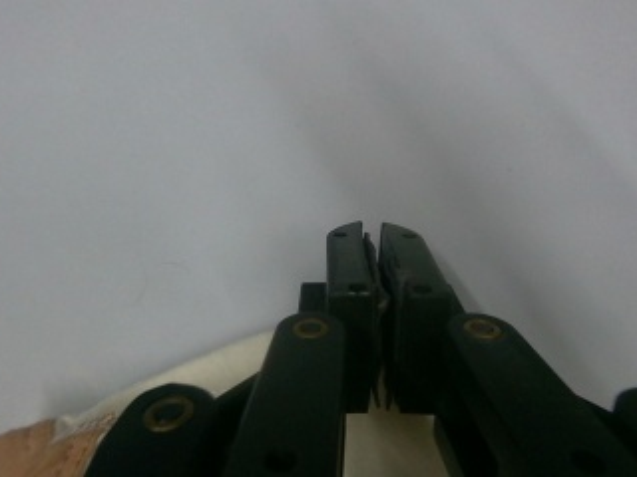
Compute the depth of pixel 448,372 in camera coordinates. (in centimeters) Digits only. 6.9
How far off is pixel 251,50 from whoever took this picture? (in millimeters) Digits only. 135
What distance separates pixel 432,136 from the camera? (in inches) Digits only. 5.0
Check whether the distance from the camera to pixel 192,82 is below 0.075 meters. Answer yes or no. no
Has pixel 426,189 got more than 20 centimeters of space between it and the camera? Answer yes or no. no
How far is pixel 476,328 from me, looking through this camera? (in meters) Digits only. 0.072
